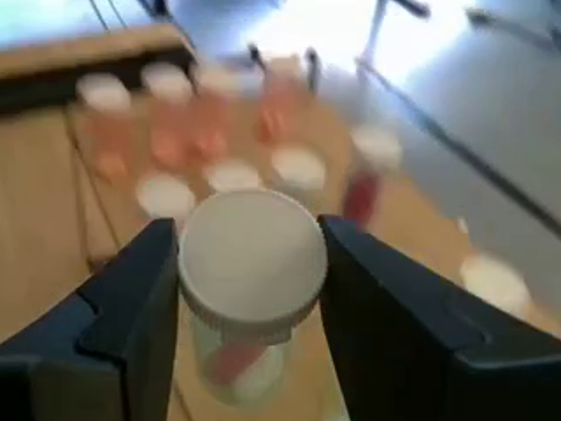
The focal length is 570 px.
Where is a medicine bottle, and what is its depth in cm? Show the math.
Location: (251, 272)
Endpoints: (183, 297), (318, 297)
Span in pixels = 318 - 183 = 135 px
Real span ≈ 2.1 cm
Depth = focal length · real span / span in pixels = 570 · 2.1 / 135 = 8.9 cm
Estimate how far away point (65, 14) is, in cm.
276.2
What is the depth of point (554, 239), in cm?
170.9
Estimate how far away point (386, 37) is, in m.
2.753
